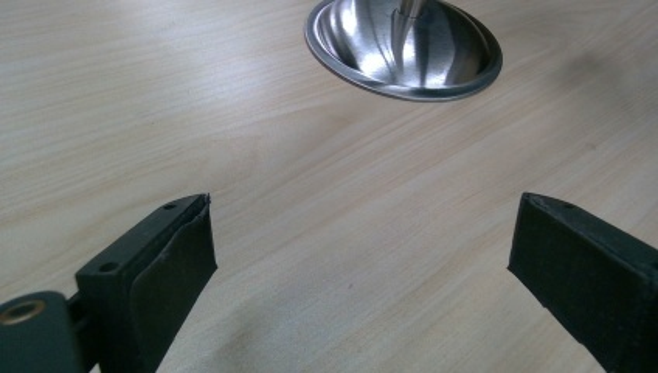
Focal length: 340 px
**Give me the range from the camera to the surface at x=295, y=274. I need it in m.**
0.143

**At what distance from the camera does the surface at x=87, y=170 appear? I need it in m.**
0.164

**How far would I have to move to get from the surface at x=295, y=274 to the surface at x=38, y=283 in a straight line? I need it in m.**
0.102

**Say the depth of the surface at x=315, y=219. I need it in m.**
0.159

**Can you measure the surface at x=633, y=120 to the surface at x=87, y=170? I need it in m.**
0.329

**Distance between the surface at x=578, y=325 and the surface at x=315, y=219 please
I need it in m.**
0.108

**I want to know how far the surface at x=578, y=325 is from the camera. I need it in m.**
0.069

